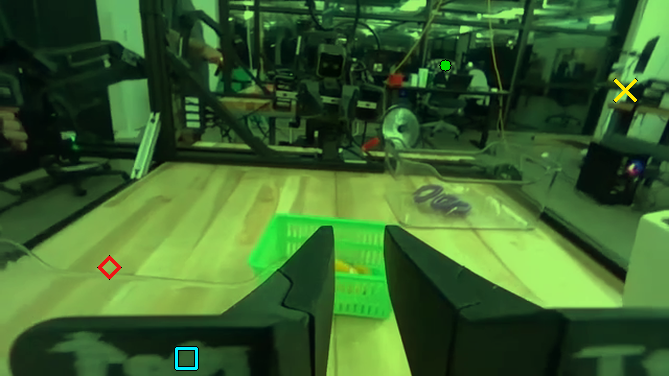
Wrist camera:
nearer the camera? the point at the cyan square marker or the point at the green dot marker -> The point at the cyan square marker.
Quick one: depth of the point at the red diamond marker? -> 385mm.
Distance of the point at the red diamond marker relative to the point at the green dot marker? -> 4656mm.
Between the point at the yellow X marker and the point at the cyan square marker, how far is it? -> 5017mm.
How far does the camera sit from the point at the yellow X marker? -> 3709mm.
